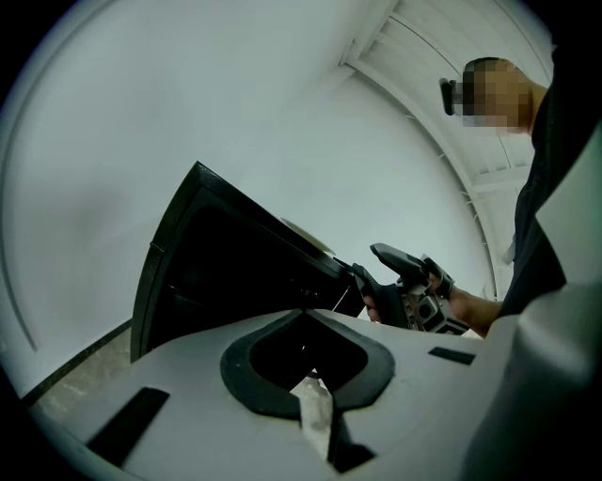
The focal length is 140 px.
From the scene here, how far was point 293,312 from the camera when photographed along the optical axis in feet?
0.319

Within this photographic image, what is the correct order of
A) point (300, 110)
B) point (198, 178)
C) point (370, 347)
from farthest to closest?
1. point (300, 110)
2. point (198, 178)
3. point (370, 347)

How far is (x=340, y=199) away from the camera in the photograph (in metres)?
0.886

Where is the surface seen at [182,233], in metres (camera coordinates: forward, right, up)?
(0.141, -0.144, 0.008)

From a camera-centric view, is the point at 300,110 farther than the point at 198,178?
Yes

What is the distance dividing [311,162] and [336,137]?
11.30 inches

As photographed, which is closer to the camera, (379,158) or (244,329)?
(244,329)

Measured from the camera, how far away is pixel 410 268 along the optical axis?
179 mm

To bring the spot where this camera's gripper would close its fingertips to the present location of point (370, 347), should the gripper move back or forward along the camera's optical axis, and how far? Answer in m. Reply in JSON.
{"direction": "back", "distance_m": 0.057}

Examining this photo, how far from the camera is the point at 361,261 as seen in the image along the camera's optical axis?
0.930 meters

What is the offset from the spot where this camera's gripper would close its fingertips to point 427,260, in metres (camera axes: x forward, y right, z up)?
(0.079, 0.200, 0.019)

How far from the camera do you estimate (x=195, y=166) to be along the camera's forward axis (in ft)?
0.412

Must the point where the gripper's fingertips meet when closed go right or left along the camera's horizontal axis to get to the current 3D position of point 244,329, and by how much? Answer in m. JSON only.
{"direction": "left", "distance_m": 0.041}

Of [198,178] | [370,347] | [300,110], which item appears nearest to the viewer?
[370,347]

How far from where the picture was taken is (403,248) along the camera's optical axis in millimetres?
983

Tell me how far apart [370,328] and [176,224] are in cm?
20.8

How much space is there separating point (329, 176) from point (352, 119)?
56.8 centimetres

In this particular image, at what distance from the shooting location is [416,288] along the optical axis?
17.8 centimetres

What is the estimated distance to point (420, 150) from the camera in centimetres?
99.5

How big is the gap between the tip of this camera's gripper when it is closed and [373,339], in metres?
0.059

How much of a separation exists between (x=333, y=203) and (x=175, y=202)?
85.1 cm

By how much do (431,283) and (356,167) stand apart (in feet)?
3.113

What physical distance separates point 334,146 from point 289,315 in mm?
1072

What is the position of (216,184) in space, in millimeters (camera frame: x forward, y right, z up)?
(145, -99, 65)

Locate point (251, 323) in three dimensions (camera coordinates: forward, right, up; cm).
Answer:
(7.8, -3.1, -5.2)

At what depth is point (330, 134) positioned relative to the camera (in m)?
0.857

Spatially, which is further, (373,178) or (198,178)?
(373,178)
